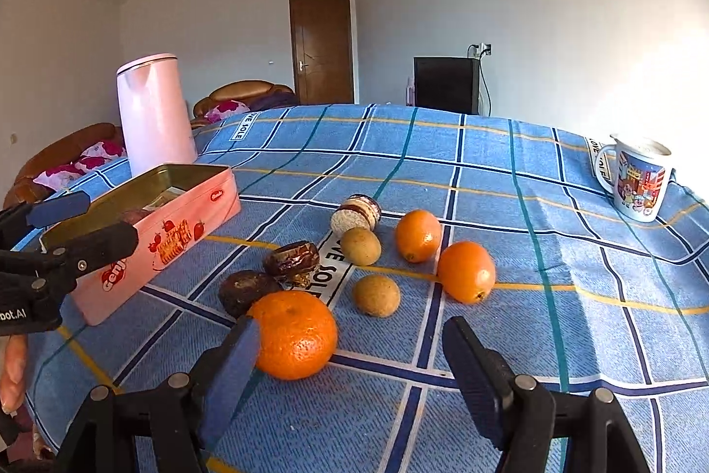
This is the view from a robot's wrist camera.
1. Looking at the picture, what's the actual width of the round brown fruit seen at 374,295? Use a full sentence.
Edge to edge, the round brown fruit seen at 374,295 spans 2.7 centimetres.
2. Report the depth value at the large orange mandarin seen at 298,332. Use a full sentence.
The camera sees the large orange mandarin seen at 298,332 at a depth of 12.4 centimetres.
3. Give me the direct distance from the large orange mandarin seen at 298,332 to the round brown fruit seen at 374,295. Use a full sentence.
Going straight from the large orange mandarin seen at 298,332 to the round brown fruit seen at 374,295 covers 5.3 centimetres.
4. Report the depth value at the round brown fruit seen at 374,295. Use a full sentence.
The camera depth at the round brown fruit seen at 374,295 is 16.2 centimetres.
